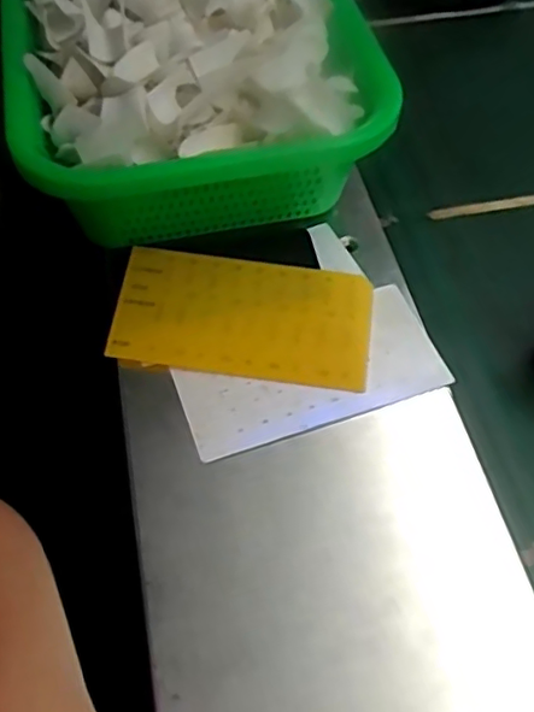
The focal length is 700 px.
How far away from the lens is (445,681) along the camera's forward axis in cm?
40.9

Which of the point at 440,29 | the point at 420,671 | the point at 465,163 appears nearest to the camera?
the point at 420,671

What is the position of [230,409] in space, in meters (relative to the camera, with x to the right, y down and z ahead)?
(-0.026, 0.037, 0.496)

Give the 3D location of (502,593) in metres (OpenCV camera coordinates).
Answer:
(0.143, 0.145, 0.439)

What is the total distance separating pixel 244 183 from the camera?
51.8 cm

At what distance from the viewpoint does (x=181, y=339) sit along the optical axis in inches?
20.47

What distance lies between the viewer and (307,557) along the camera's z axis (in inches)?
17.47

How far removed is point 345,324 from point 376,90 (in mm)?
182

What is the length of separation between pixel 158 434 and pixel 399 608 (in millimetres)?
193

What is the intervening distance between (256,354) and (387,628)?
203 mm

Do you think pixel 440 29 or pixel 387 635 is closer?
pixel 387 635

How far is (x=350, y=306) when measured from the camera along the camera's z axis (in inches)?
21.28

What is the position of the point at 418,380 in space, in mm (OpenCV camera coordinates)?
(111, 17, 515)

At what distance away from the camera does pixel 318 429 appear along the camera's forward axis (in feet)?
1.62

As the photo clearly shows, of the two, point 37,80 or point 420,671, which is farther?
point 37,80

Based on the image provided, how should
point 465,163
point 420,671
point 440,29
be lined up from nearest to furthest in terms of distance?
point 420,671, point 465,163, point 440,29

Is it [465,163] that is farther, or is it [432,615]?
[465,163]

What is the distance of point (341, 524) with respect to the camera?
0.46 meters

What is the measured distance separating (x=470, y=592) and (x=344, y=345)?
0.19 m

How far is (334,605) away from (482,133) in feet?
1.91

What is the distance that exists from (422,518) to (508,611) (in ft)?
0.23

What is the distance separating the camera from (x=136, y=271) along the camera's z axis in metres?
0.54

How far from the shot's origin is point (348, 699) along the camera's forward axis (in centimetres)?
40.1
